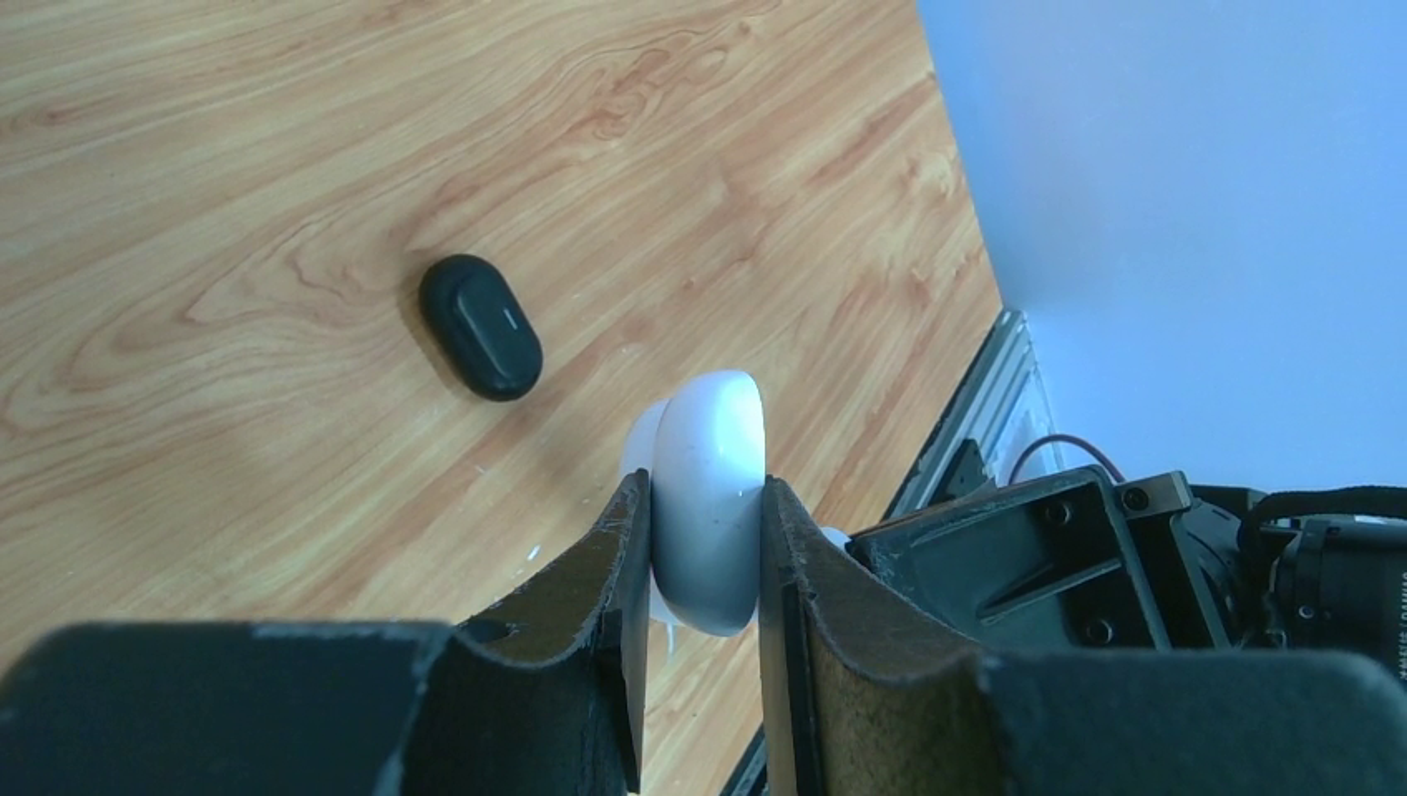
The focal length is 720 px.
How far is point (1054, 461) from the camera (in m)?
0.88
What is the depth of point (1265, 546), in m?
0.24
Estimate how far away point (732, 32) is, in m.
0.46
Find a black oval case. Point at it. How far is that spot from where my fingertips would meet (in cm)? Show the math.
Where the fingertips would meet: at (709, 489), depth ≈ 14.9 cm
Black oval case: at (472, 310), depth ≈ 29.9 cm
Ahead = object depth - fingertip depth = 29.9 - 14.9 = 15.0 cm
Right of the fingertips ≈ -10.1 cm
Down from the fingertips ≈ -5.7 cm
Total distance = √(ahead² + right² + down²) = √(15.0² + (-10.1)² + (-5.7)²) = 19.0 cm
